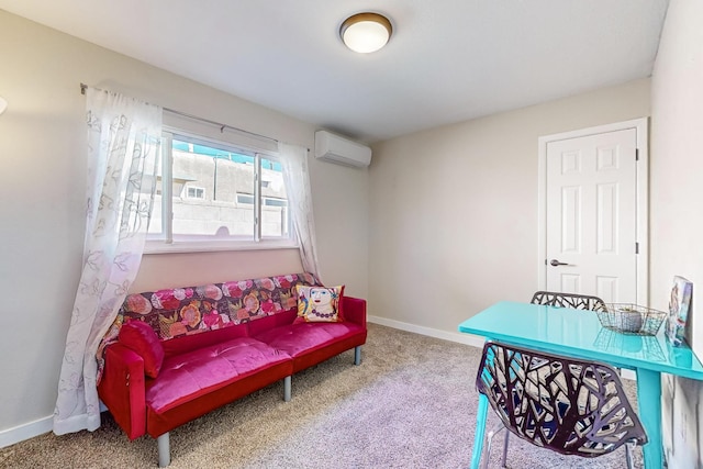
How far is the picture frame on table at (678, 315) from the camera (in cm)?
132.2
